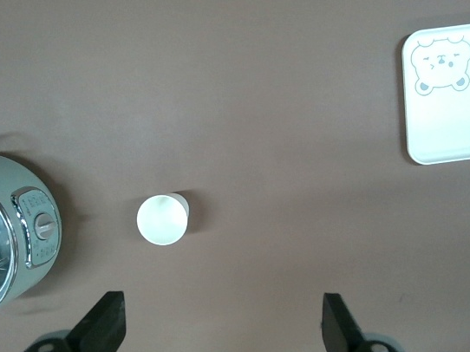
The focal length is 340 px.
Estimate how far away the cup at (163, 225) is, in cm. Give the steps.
Physical size ~ 7.6 cm
Edge pixels: (163, 194), (163, 244)
Apparent size = 244 - 194 = 50 px
Depth = focal length * physical size / apparent size = 340 * 7.6 / 50 = 51.7 cm
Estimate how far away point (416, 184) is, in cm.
59.0
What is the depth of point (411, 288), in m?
0.616
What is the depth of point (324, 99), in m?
0.567
